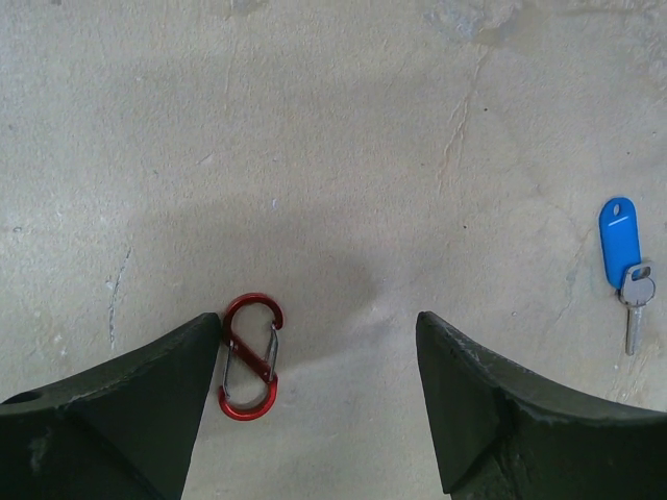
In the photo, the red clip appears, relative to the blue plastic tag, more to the left.
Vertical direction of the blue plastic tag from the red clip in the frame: up
